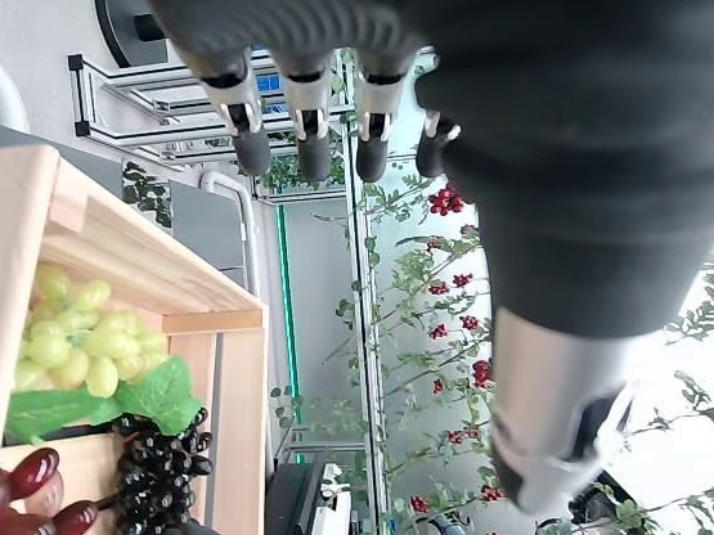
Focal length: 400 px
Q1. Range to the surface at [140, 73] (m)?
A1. 1.163 m.

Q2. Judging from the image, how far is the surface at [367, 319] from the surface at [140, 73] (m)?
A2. 0.929 m.

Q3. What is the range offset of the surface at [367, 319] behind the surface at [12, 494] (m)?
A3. 0.906 m.

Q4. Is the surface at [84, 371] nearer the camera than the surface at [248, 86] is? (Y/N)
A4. N.

